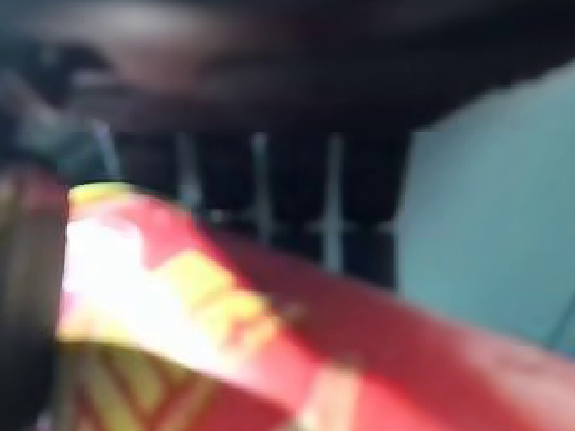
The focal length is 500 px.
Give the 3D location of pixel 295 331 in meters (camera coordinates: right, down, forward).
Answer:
(0.001, 0.016, 0.071)

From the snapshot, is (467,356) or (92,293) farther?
(92,293)

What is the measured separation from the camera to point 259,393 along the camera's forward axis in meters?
0.06

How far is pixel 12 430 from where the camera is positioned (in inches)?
3.00

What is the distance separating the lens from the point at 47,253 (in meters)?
0.07

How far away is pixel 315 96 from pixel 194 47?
0.02 meters

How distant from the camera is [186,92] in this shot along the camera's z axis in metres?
0.06

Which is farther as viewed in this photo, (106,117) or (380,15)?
(106,117)

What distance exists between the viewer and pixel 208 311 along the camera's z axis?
0.08 m

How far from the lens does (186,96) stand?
0.06 meters

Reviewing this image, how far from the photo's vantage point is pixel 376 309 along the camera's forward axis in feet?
0.24

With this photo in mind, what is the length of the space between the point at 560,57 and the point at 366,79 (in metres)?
0.02

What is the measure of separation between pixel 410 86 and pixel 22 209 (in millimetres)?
52

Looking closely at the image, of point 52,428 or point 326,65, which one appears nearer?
point 326,65

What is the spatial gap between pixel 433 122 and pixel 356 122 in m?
0.01

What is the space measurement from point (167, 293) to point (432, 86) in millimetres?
50

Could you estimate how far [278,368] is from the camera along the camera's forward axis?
0.216 feet

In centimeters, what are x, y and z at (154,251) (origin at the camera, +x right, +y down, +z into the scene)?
(-2.3, 0.6, 9.0)

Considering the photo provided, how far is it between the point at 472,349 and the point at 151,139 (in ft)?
0.22

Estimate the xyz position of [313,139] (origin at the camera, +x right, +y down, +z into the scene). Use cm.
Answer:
(0.5, -1.4, 9.1)

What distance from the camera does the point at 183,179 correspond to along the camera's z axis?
0.11 metres
